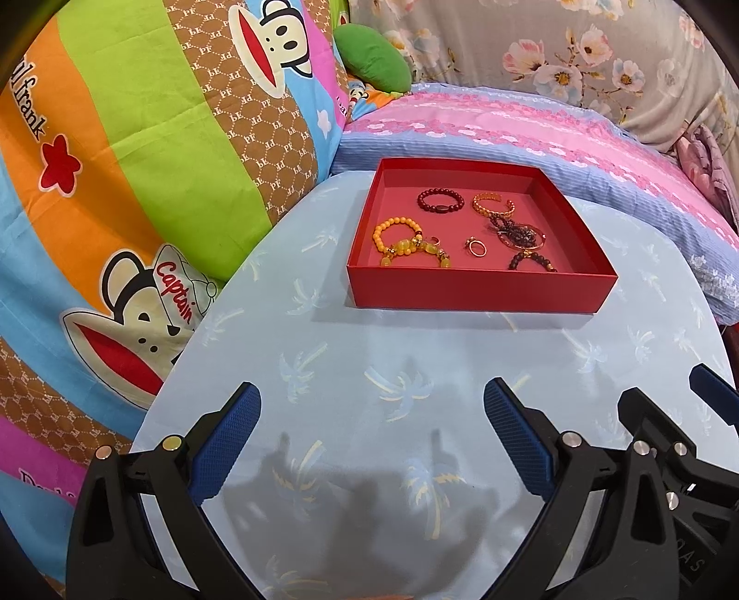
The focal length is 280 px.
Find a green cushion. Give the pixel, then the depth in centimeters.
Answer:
[374,57], 66.3 centimeters

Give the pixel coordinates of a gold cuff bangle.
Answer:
(493,204)

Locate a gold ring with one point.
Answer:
(476, 249)

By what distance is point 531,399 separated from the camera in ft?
0.585

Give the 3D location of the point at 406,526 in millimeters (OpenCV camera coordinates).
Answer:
(23, 141, 134)

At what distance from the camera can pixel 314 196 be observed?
0.408 meters

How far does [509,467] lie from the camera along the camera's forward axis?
150 millimetres

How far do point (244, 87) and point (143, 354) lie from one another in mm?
354

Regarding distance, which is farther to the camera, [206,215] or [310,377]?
[206,215]

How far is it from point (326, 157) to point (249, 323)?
34.6 cm

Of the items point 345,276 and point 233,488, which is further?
point 345,276

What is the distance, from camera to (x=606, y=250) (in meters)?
0.272

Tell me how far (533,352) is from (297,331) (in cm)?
20.3

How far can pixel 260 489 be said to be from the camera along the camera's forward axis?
15.5 centimetres

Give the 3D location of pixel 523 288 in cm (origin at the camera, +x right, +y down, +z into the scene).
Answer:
(12.4, -0.9, 20.6)

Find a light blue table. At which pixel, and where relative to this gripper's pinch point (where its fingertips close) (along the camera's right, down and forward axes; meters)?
(369, 351), offset (0.000, 0.006, 0.093)

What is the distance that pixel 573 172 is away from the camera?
37.4 centimetres

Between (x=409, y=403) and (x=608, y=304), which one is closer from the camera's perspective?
(x=409, y=403)

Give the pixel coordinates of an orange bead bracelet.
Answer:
(390,231)

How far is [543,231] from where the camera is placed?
0.305m

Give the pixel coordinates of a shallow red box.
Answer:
(480,288)

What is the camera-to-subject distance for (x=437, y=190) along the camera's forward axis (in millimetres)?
376

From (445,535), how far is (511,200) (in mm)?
406
